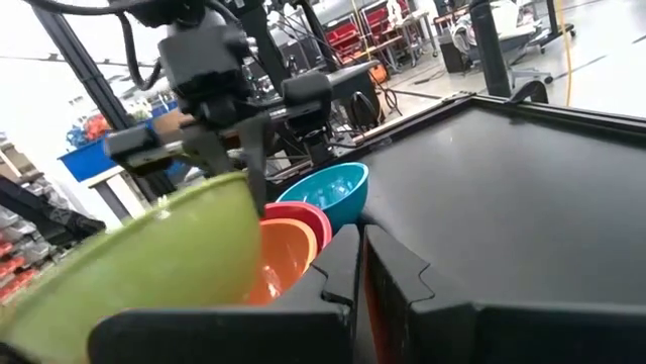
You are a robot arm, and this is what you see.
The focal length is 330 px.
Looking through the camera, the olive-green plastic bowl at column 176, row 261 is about 6.9 in away.
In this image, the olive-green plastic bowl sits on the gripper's left.
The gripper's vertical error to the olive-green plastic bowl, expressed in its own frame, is 1.8 in down.
